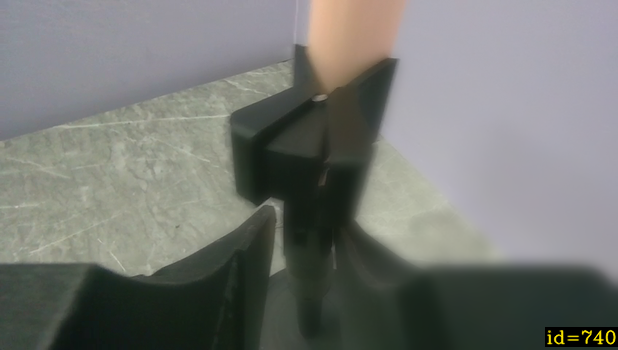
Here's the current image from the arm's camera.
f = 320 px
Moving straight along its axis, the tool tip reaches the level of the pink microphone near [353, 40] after 22mm.
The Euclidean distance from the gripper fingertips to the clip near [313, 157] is 70mm.
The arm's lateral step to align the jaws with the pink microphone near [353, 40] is 19mm right.
